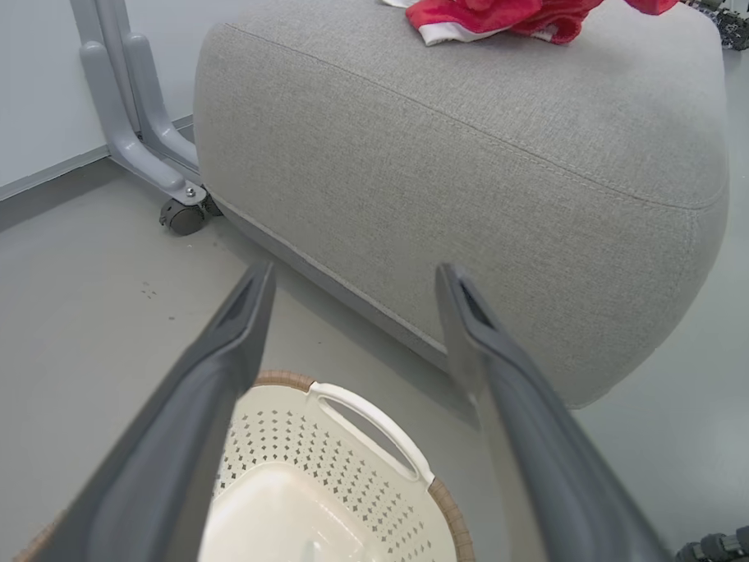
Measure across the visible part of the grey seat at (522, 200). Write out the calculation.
Physical size ≈ 51.1 cm
Edge pixels: (215, 197), (726, 203)
Size in the image = sqrt((726 - 215)^2 + (203 - 197)^2) = 511 px
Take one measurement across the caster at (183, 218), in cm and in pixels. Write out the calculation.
Physical size ≈ 6.2 cm
Edge pixels: (160, 212), (201, 224)
Size in the image = sqrt((201 - 160)^2 + (224 - 212)^2) = 43 px
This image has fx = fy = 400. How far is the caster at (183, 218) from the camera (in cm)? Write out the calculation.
Depth = focal length * physical size / size in the image = 400 * 6.2 / 43 = 57.7 cm
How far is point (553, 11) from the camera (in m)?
0.360
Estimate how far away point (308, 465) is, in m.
0.388
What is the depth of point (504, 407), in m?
0.069
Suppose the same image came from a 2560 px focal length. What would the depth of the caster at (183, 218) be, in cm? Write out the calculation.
Depth = focal length * physical size / size in the image = 2560 * 6.2 / 43 = 369.1 cm
